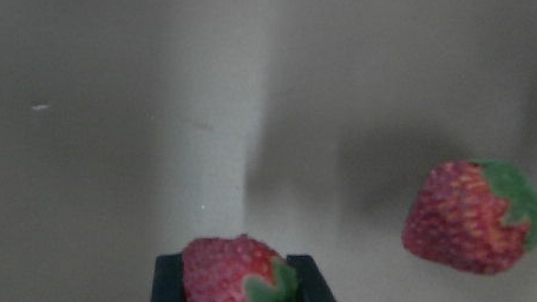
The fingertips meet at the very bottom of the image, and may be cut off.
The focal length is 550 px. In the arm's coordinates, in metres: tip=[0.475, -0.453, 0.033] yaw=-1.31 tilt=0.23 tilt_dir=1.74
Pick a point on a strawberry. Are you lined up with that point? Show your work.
Strawberry: at (477, 215)
Going straight down, the gripper lands at: (235, 289)
Error right in the picture ≈ 0.066 m
Error up in the picture ≈ 0.025 m
Picture right, in the arm's axes = (cos(yaw), sin(yaw)) = (cos(-1.31), sin(-1.31)) = (0.258, -0.966)
Picture up, in the arm's axes = (-sin(yaw), cos(yaw)) = (0.966, 0.258)
Move = error right * picture right + error up * picture up = 0.066 * (0.258, -0.966) + 0.025 * (0.966, 0.258) = (0.041, -0.057) m
Target = tip + move = (0.475, -0.453) + (0.041, -0.057) = (0.516, -0.510) m
Distance to move = sqrt(0.041^2 + (-0.057)^2) = 0.070 m
Lined up (within 0.02 m)? 0.070 >= 0.02, so no
